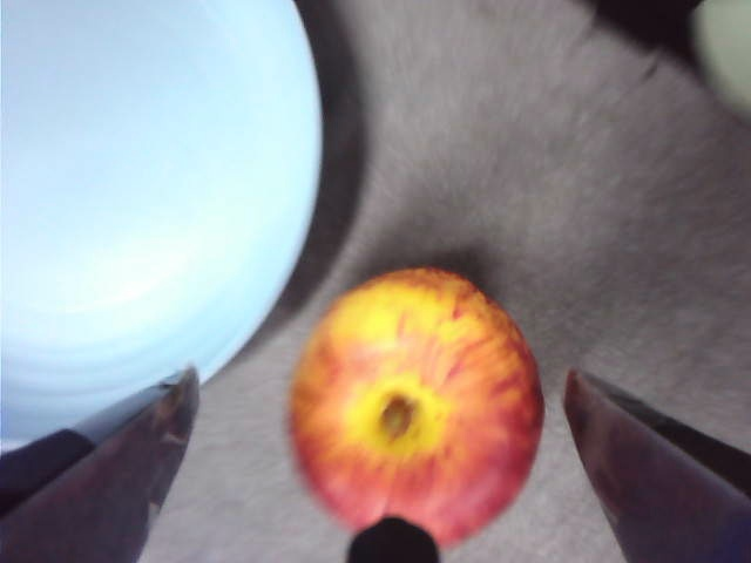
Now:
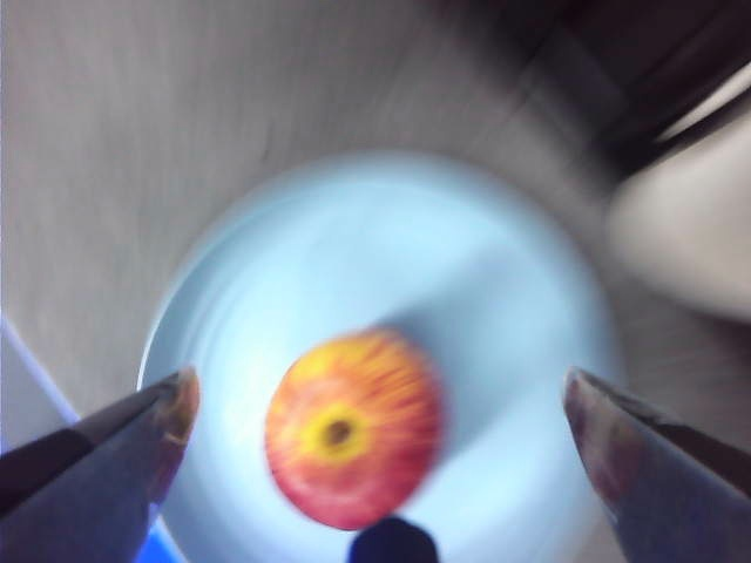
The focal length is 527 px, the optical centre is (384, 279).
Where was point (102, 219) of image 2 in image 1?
out of view
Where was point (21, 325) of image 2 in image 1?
out of view
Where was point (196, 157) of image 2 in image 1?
out of view
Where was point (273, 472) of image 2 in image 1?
moved
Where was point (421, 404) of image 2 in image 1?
moved
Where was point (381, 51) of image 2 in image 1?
out of view
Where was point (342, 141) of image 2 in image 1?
out of view
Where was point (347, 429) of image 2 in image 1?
moved
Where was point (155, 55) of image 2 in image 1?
out of view
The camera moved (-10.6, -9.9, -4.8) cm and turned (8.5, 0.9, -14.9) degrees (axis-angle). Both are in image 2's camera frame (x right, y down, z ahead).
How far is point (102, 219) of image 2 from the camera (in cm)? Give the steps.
Match in image 1: out of view, so can't triangulate
Depth by eye ~ 26.0 cm
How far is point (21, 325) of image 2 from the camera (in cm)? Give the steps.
Match in image 1: out of view, so can't triangulate
Depth by eye ~ 25.8 cm
